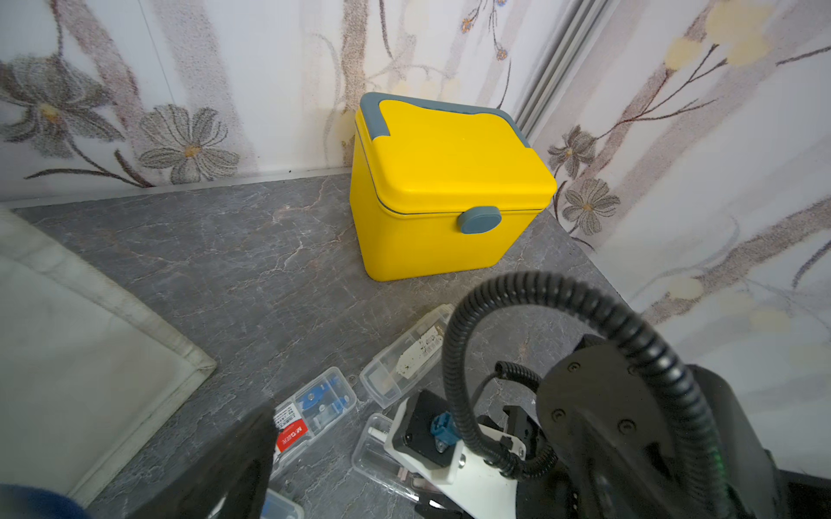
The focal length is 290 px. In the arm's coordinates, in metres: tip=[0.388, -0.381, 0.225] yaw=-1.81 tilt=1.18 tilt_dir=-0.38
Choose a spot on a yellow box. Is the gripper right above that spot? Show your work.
Yellow box: at (448, 170)
Where the gripper would land: (346, 475)
Offset right in the picture ~ 0.043 m
Offset up in the picture ~ 0.211 m
Picture right, in the arm's axes = (cos(yaw), sin(yaw)) = (cos(-1.81), sin(-1.81)) = (-0.237, -0.972)
Picture up, in the arm's axes = (-sin(yaw), cos(yaw)) = (0.972, -0.237)
Move = offset right * picture right + offset up * picture up = 0.043 * (-0.237, -0.972) + 0.211 * (0.972, -0.237) = (0.195, -0.092) m
New position = tip + move = (0.388, -0.381) + (0.195, -0.092) = (0.583, -0.473) m
Length of the move = sqrt(0.195**2 + (-0.092)**2) = 0.216 m
Lined up (within 0.02 m)? 0.216 >= 0.02, so no
